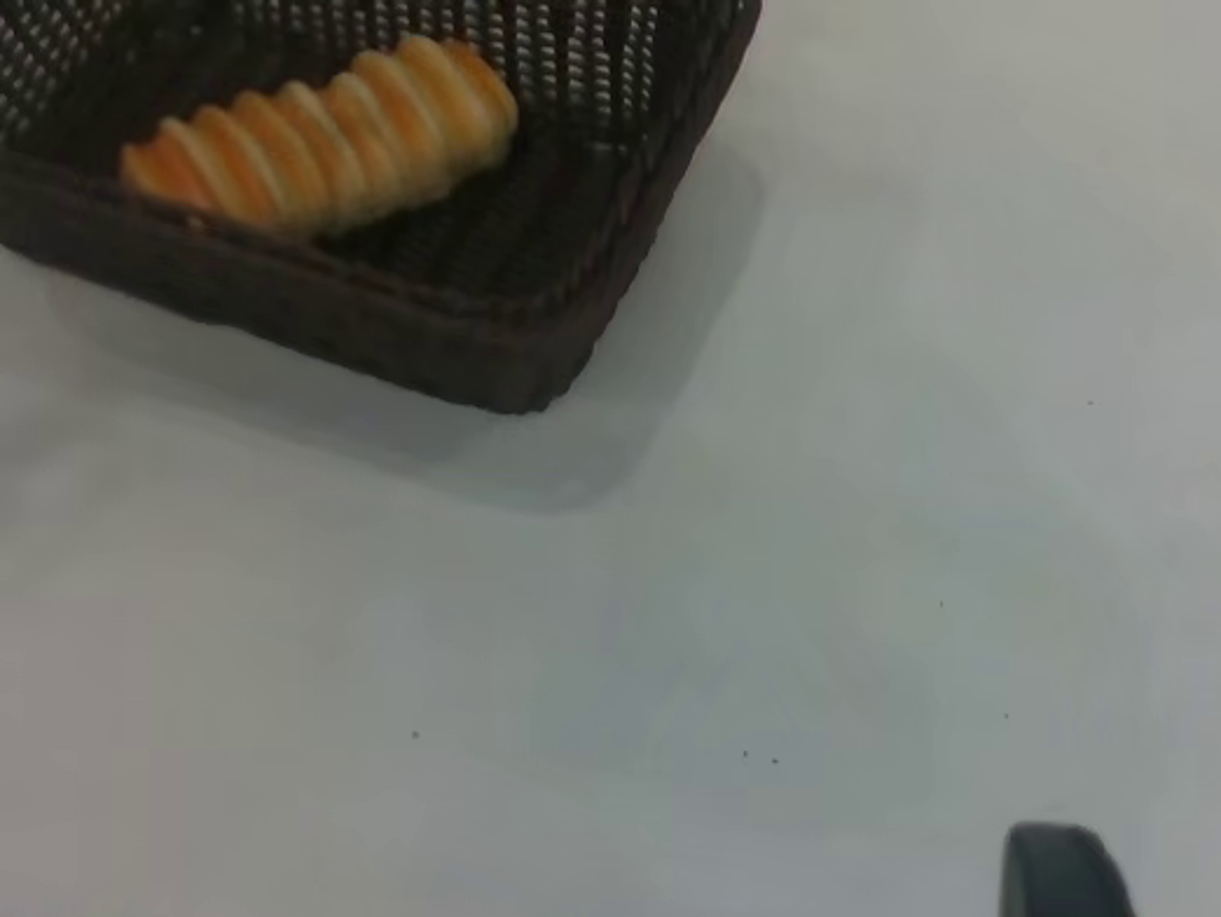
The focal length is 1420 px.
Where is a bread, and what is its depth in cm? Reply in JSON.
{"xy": [316, 141], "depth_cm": 52.3}
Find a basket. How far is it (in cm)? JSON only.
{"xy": [494, 319], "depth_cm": 45.8}
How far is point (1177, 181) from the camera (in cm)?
60.2
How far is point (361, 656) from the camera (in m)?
0.48
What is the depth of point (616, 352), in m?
0.55
